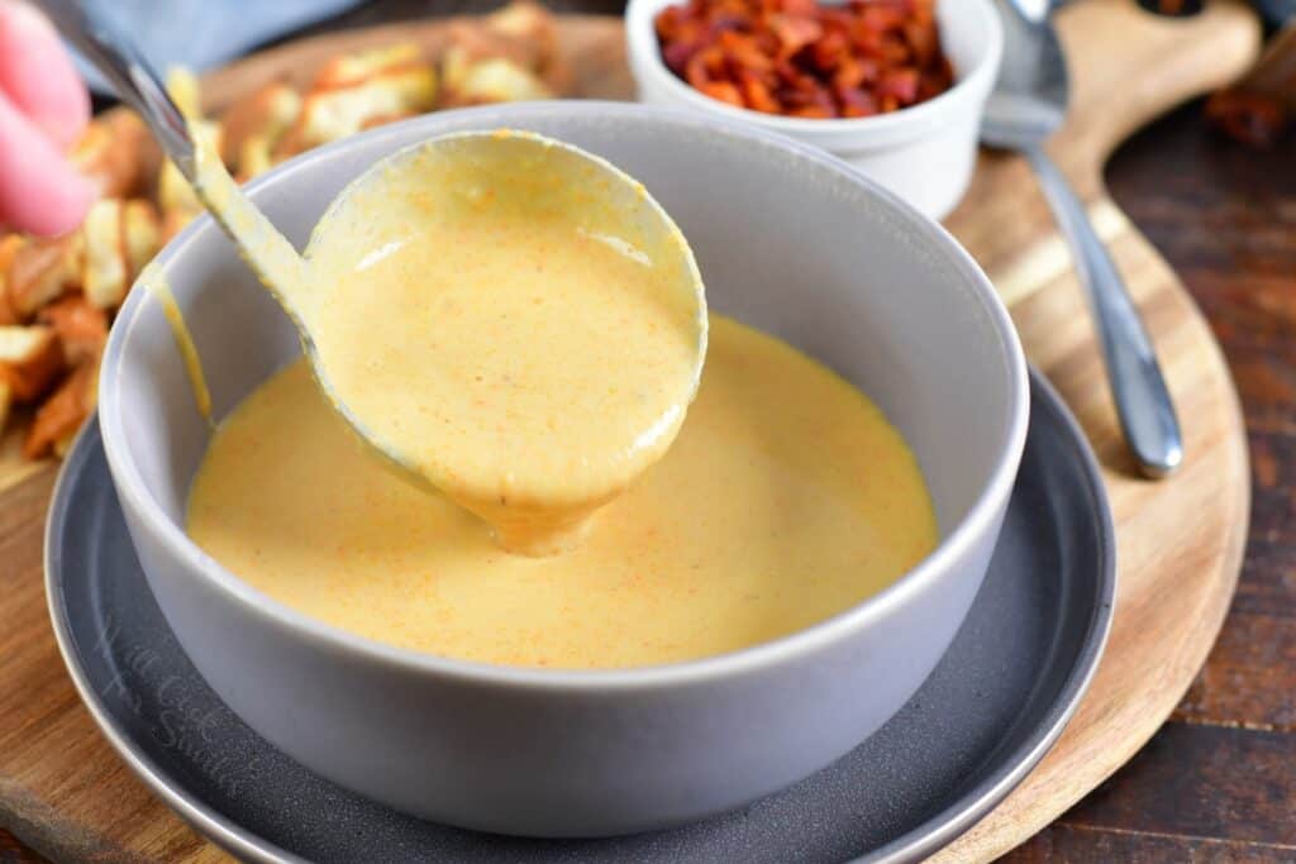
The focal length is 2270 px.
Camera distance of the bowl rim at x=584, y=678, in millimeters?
354
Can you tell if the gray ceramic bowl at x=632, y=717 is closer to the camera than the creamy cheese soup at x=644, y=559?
Yep
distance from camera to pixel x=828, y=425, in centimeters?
48
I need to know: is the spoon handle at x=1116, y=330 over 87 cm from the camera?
Nope
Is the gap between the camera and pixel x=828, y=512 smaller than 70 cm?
Yep
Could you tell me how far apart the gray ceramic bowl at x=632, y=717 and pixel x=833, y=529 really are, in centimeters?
10
